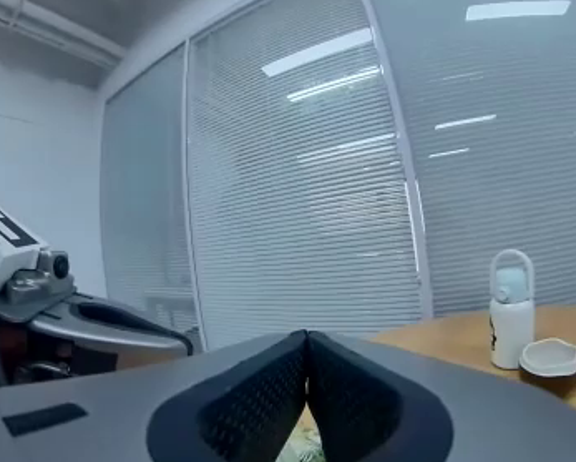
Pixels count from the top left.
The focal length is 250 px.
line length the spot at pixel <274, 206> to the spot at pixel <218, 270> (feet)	1.4
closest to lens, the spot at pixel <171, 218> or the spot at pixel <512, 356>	spot at pixel <512, 356>
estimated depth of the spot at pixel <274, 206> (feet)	3.5
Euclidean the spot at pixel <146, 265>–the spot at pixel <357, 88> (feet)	5.1
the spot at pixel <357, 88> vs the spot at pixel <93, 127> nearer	spot at pixel <357, 88>
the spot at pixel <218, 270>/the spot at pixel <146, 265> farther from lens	spot at pixel <146, 265>
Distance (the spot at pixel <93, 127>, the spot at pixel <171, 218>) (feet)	4.6
